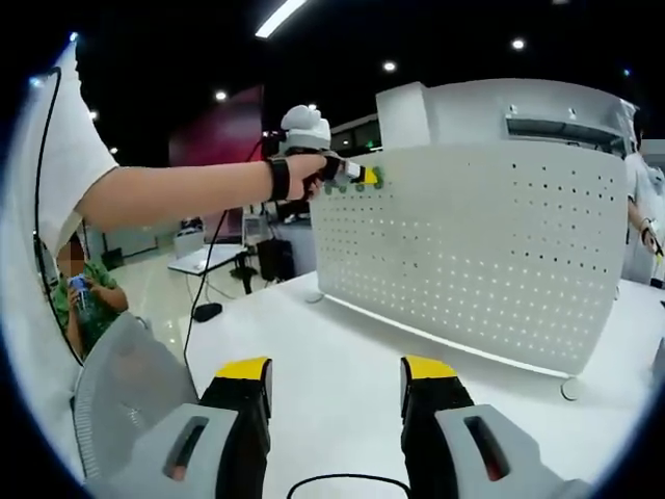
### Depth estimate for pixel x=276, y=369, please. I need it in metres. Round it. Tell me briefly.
0.36 m or so.

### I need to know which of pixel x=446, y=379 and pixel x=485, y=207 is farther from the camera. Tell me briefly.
Pixel x=485, y=207, by depth.

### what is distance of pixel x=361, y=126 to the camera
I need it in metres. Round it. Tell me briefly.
Close to 3.66 m.

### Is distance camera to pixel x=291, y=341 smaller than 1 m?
yep

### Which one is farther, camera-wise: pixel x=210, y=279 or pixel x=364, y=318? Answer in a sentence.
Pixel x=210, y=279 is the more distant one.

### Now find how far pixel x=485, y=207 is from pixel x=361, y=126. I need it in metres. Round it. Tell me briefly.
About 4.17 m.

